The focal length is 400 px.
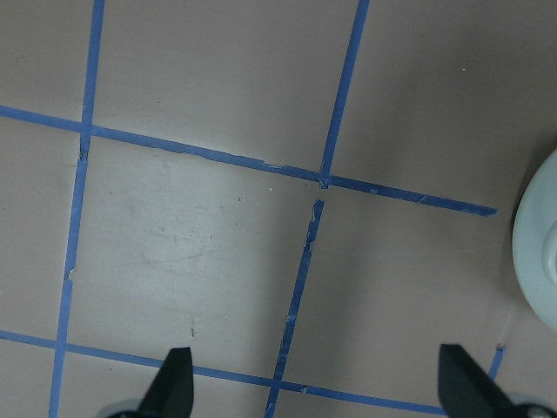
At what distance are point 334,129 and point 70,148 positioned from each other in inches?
10.19

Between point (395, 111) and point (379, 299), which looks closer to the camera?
point (395, 111)

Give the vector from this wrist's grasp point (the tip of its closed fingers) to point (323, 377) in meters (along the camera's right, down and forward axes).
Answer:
(0.035, 0.129, 0.292)

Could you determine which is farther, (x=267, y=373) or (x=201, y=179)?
(x=267, y=373)

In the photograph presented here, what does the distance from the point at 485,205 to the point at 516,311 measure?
12.7cm

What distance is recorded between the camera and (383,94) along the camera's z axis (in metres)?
0.390

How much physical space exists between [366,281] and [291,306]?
84mm

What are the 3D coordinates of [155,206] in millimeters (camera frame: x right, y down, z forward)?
(-127, -4, 408)

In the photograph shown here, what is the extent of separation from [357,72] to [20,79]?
320 millimetres

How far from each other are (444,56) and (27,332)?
0.514 m

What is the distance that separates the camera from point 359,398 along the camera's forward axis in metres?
0.458

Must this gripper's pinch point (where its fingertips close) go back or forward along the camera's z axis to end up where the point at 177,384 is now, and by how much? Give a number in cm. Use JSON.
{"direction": "back", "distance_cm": 3.5}

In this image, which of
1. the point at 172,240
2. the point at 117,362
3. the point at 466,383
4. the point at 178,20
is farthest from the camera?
the point at 117,362

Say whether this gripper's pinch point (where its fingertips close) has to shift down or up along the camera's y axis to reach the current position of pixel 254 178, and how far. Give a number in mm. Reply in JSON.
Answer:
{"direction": "up", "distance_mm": 89}

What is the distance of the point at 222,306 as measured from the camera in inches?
17.01

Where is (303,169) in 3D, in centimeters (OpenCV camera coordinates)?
(2.2, -4.1, 40.4)

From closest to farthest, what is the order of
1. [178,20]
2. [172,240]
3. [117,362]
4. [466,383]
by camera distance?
[466,383] → [178,20] → [172,240] → [117,362]

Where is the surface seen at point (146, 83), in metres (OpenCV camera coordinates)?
(-0.128, -0.121, 0.384)

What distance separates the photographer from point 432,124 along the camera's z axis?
0.397m

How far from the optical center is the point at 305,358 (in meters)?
0.447

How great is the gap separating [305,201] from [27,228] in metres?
0.285

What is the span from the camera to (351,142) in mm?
399

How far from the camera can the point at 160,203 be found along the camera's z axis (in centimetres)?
40.8

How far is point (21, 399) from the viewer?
0.450 meters

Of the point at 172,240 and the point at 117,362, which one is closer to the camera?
the point at 172,240

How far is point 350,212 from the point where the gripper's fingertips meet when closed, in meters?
0.266

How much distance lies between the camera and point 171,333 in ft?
1.434
